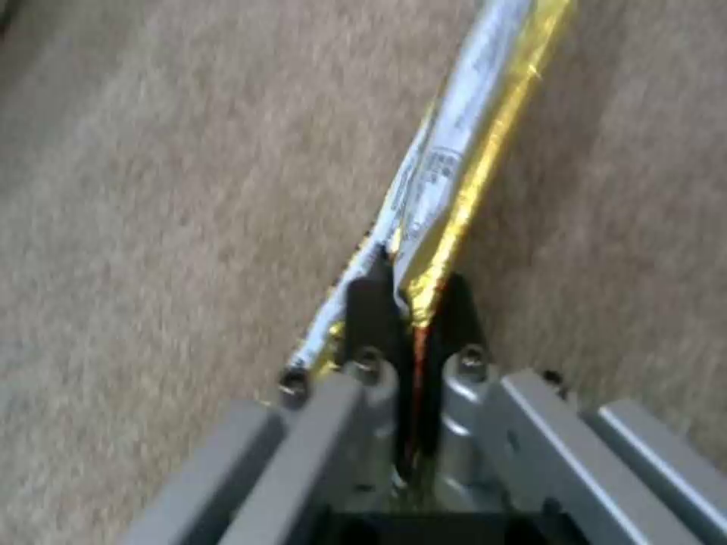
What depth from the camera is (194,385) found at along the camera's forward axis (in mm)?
144

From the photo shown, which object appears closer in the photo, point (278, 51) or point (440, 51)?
point (440, 51)

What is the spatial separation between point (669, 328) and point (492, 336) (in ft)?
0.158

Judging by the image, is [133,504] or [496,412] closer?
[496,412]

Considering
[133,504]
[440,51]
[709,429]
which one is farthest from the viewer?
[440,51]

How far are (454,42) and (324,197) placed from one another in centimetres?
8.0

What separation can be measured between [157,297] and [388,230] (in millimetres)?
110

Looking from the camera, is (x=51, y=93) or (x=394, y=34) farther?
(x=51, y=93)

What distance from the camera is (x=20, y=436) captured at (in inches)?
6.25

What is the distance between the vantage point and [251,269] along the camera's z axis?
0.517 ft

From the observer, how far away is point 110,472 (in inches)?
5.54

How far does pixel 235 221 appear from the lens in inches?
6.67

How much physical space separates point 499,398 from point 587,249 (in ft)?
0.205

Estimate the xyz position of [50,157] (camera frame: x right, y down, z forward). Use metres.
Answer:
(-0.190, -0.053, 0.223)

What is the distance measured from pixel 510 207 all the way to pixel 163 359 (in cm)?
14.3

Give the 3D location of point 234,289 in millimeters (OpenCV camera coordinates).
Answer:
(-55, 5, 156)

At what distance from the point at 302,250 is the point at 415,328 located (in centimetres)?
6.5

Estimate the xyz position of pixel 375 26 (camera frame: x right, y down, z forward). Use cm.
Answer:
(0.6, -9.4, 18.7)

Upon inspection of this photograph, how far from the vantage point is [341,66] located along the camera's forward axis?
18.4 cm

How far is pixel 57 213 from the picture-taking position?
0.204m

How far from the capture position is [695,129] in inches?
4.78

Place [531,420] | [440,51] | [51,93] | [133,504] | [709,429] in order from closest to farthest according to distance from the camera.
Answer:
1. [531,420]
2. [709,429]
3. [133,504]
4. [440,51]
5. [51,93]

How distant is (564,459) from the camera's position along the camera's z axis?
0.208ft
